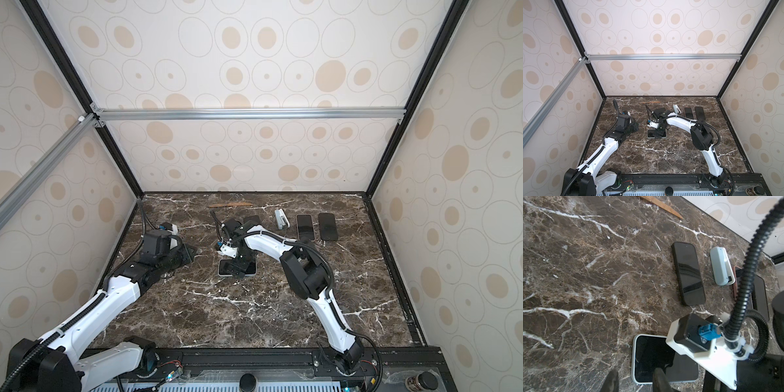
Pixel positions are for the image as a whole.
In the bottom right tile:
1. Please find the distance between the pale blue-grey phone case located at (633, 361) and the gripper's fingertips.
About 15.9 cm from the pale blue-grey phone case located at (633, 361).
